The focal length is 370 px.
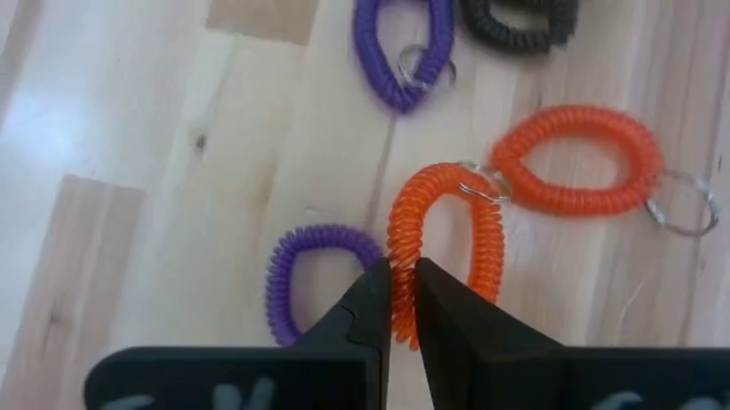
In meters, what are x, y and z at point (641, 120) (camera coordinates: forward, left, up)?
(0.143, -0.107, 0.034)

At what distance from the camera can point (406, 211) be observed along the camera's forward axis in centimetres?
12.3

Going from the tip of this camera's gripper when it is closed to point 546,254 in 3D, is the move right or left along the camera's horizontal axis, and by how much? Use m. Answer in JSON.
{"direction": "right", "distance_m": 0.058}

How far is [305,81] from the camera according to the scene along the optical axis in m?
0.153

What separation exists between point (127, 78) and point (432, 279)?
156mm

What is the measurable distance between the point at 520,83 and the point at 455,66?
2.7 cm

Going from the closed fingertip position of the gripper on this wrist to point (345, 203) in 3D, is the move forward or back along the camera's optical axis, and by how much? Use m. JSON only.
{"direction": "forward", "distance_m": 0.038}

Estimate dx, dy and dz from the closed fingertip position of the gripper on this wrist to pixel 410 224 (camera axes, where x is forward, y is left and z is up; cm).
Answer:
(1.0, -0.3, 1.3)

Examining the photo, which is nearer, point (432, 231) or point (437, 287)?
point (437, 287)

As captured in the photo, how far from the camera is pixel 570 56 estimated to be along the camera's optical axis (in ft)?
0.483

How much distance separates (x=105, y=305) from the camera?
0.149 m

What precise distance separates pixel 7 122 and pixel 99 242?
2.70 inches

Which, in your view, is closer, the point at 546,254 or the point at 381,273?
the point at 381,273

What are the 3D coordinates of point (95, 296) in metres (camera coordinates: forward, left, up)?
(0.150, 0.111, -0.037)

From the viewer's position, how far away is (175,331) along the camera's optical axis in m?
0.147

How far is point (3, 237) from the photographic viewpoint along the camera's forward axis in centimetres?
15.4

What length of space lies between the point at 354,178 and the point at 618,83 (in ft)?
0.364

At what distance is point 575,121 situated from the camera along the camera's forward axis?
0.140m

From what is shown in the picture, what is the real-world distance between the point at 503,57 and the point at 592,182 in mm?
60

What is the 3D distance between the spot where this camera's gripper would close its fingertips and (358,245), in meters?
0.033

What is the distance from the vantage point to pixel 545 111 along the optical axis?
142 mm

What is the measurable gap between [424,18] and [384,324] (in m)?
0.129

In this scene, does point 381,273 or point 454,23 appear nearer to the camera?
point 381,273

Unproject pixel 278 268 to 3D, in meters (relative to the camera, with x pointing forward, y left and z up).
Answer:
(0.139, 0.033, -0.023)

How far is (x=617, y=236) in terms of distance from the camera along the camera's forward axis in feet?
0.459
